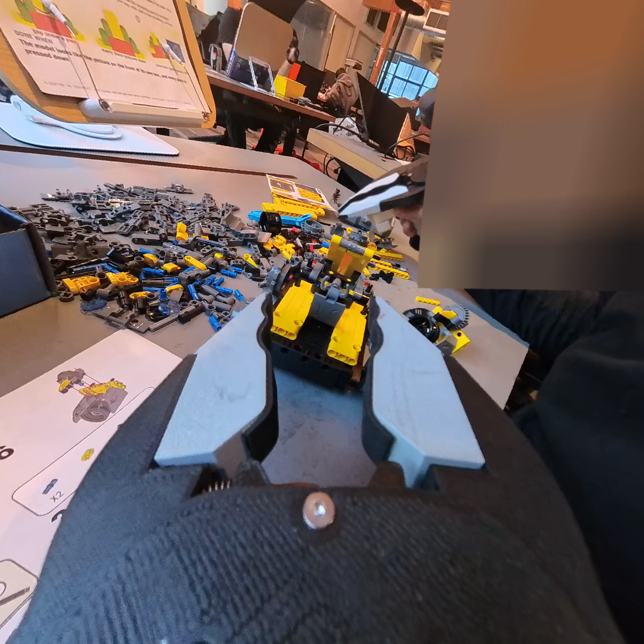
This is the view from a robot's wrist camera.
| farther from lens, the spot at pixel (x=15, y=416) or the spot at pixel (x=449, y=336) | The spot at pixel (x=449, y=336). |
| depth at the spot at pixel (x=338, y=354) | 8 inches. |
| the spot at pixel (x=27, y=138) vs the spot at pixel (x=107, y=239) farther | The spot at pixel (x=27, y=138). |
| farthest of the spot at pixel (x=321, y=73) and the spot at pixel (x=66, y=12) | The spot at pixel (x=321, y=73). |
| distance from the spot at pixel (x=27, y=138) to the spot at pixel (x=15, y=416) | 17 inches. |
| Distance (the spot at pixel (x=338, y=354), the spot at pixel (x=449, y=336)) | 6 inches. |
